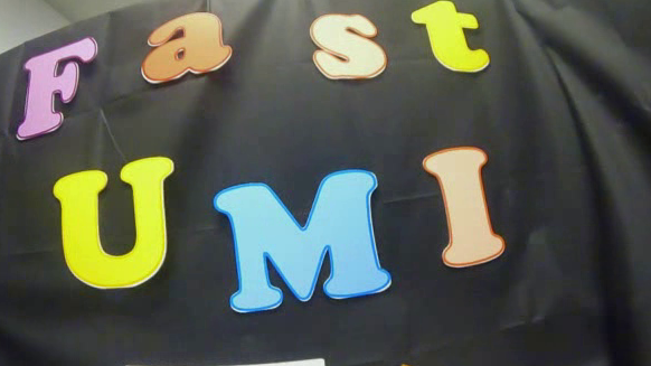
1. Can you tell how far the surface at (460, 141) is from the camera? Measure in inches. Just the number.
31.3
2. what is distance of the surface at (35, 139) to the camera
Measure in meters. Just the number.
0.662
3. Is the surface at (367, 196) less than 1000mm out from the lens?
Yes.
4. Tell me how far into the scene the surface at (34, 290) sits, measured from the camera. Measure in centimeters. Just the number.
58.0
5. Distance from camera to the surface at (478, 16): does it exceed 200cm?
No.
